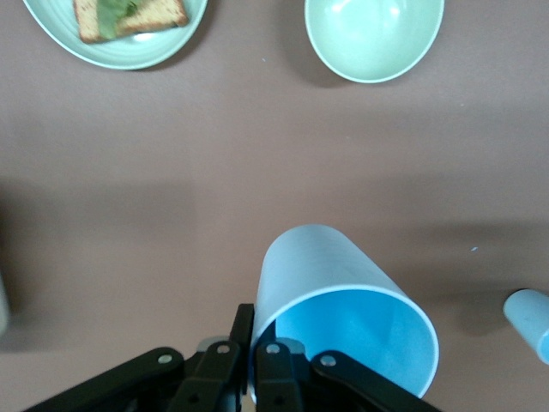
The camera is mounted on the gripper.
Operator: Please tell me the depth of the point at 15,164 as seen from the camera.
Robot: 415 millimetres
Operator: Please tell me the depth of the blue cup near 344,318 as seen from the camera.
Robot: 202 millimetres
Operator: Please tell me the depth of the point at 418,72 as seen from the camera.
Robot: 391 millimetres
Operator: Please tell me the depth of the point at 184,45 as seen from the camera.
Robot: 375 millimetres
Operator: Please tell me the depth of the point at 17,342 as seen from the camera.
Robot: 501 millimetres
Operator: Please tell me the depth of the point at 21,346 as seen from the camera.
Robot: 504 millimetres
